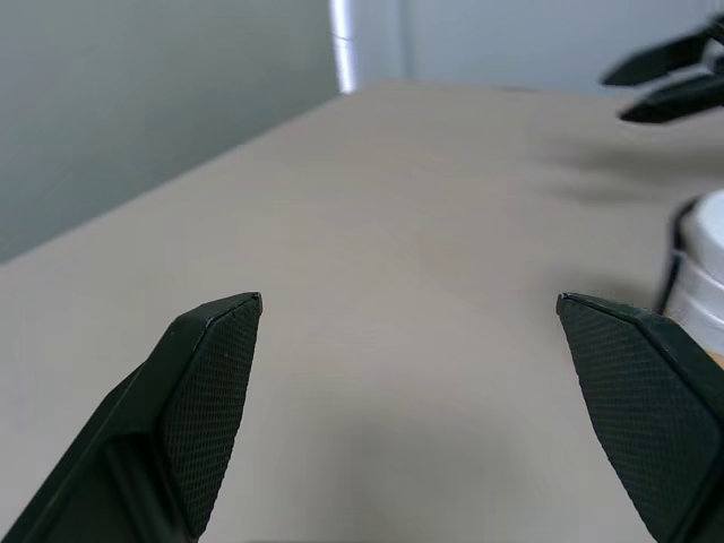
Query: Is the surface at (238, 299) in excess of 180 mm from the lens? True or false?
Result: False.
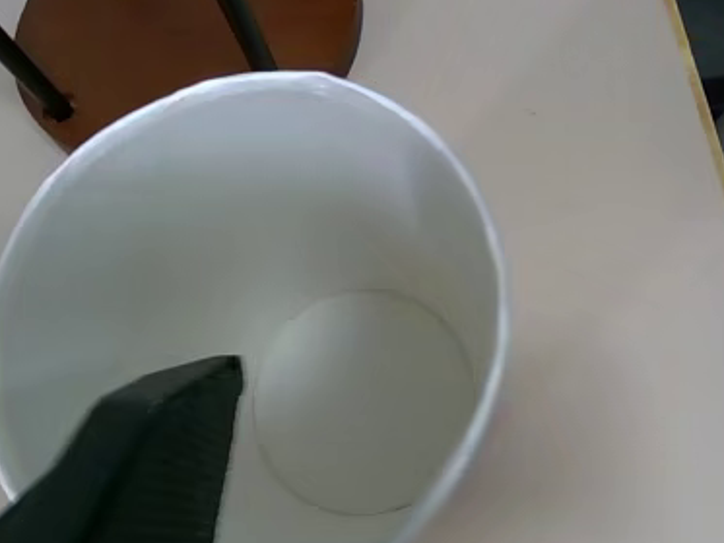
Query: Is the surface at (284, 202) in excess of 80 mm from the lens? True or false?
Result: True.
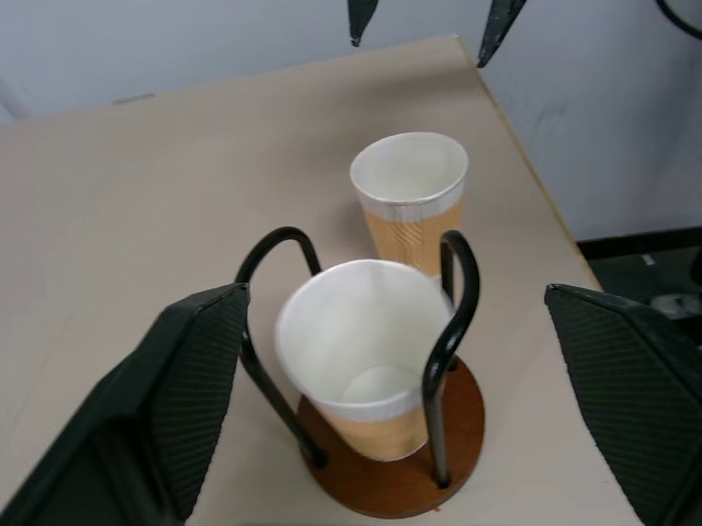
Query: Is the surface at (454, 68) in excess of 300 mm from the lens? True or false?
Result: True.
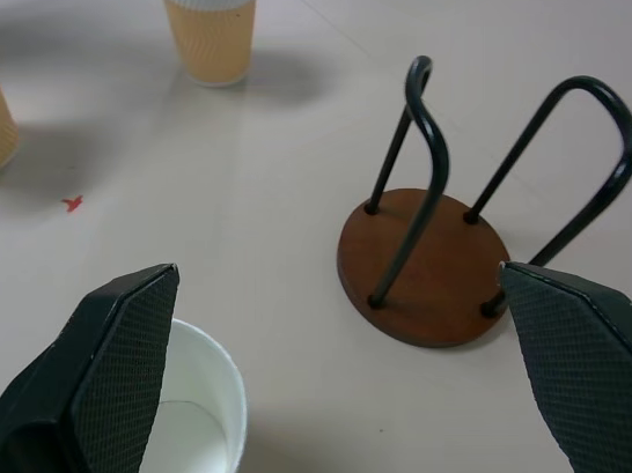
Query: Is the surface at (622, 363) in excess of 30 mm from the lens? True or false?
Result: True.
